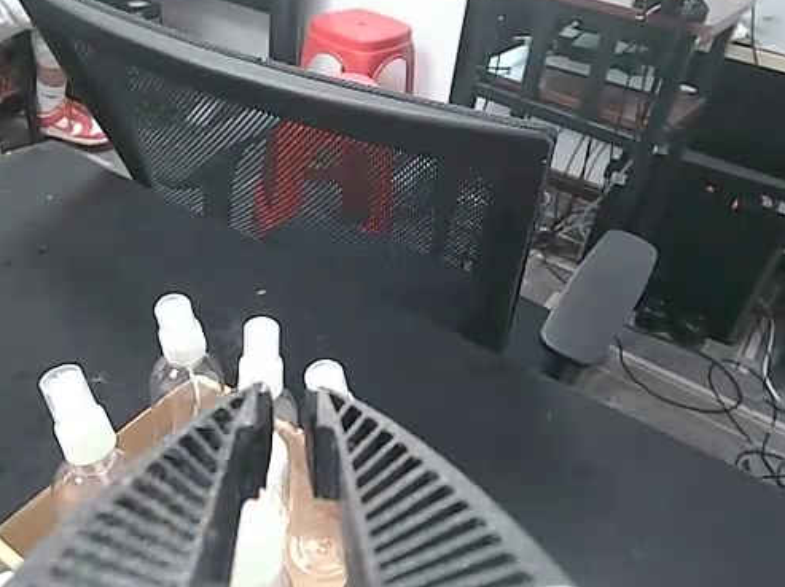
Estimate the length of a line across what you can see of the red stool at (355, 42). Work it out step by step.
Actual size ≈ 28.4 cm
Edge pixels: (308, 31), (413, 56)
Size in the image = √((413 - 308)² + (56 - 31)²) = 108 px
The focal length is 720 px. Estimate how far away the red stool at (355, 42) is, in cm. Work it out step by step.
Depth = focal length × actual size / size in the image = 720 × 28.4 / 108 = 189.3 cm
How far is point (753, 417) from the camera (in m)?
1.315
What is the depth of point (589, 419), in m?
0.481
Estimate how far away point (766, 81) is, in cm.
131.0
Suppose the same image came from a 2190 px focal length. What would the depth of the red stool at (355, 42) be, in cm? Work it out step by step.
Depth = focal length × actual size / size in the image = 2190 × 28.4 / 108 = 575.9 cm
